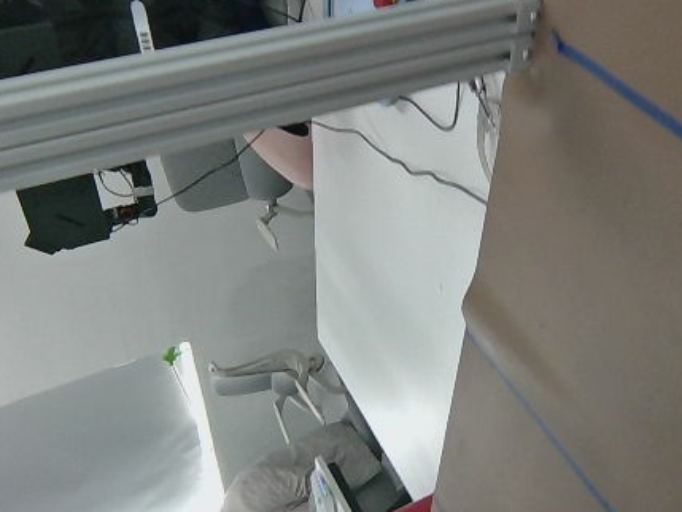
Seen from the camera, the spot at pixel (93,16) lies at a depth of 146.5 cm.
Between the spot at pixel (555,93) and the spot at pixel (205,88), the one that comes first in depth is the spot at pixel (205,88).
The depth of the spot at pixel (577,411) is 72.0 cm.
